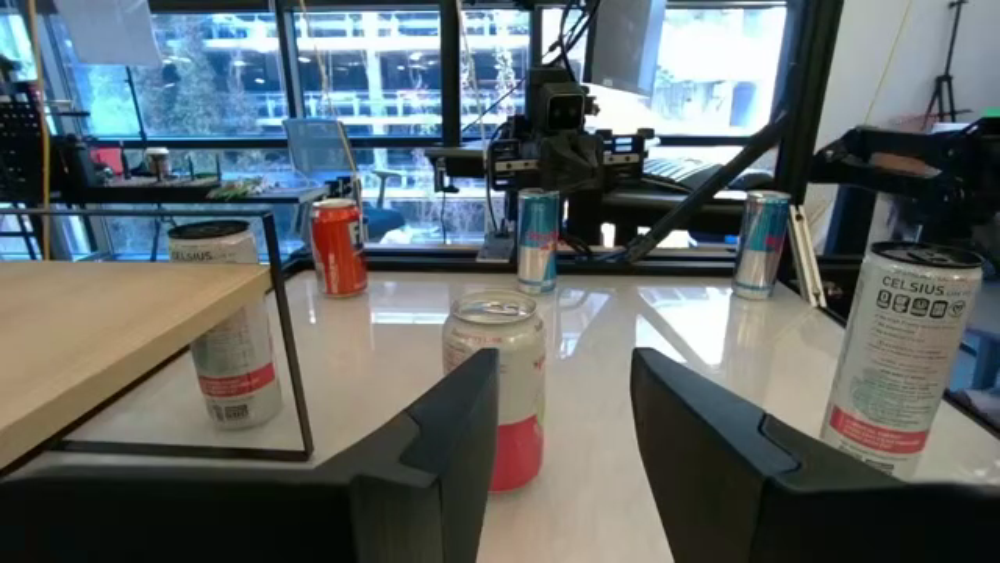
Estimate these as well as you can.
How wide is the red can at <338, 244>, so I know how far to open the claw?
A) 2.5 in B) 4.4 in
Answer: A
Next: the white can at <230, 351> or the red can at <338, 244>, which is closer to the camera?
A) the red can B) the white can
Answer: B
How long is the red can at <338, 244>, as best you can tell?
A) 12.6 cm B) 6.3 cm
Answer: A
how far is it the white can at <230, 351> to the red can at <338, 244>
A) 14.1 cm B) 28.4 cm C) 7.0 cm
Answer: B
